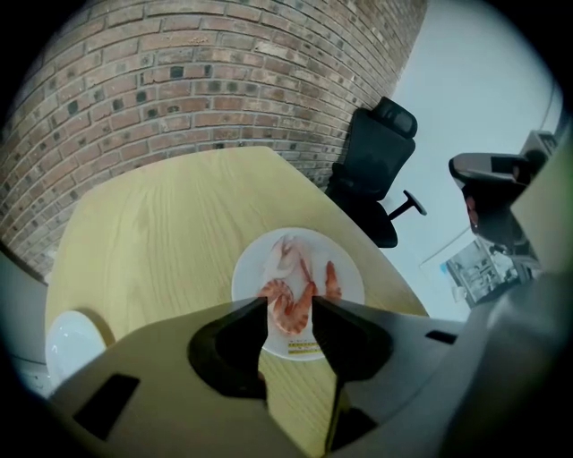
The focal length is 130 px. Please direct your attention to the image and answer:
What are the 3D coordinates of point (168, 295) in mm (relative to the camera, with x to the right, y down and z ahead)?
(-129, 71, 109)

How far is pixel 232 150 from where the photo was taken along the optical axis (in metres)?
0.348

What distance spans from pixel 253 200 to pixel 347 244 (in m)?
0.174

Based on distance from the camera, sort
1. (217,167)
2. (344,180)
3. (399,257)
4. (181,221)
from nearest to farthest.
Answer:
(181,221) → (217,167) → (344,180) → (399,257)

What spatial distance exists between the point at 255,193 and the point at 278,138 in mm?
524

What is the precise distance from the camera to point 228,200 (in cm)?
21.5

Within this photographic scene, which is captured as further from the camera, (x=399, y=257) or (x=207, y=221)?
(x=399, y=257)

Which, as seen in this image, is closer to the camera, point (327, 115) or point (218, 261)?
point (218, 261)

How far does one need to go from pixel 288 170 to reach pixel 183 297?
0.327m

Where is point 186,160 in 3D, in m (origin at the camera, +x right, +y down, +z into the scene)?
(-0.261, -0.180, 0.277)

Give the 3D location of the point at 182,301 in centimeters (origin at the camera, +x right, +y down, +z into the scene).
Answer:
(-11.2, 7.5, 11.1)

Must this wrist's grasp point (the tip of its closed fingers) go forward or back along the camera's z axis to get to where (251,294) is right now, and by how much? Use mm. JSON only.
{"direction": "forward", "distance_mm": 19}

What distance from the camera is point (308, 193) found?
0.275 meters

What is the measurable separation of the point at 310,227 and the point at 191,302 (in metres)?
0.188

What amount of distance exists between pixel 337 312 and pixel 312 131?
84.0 centimetres

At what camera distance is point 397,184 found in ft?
2.956

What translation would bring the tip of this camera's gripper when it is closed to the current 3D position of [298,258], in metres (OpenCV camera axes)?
(0.005, -0.019, 0.056)

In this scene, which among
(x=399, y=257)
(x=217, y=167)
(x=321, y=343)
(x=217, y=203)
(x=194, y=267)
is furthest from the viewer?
(x=399, y=257)

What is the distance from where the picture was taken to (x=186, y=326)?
0.046 metres

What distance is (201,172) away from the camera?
25.5cm

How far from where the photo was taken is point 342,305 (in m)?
0.074

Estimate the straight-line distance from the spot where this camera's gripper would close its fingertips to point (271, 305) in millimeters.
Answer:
40

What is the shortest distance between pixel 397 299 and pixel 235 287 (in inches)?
9.00

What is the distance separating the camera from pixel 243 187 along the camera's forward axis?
0.805ft

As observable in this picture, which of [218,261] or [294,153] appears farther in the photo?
[294,153]

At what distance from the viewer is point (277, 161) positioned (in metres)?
0.349

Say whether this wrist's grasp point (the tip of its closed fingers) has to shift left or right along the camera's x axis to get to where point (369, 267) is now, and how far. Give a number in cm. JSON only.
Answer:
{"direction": "right", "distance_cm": 11.8}
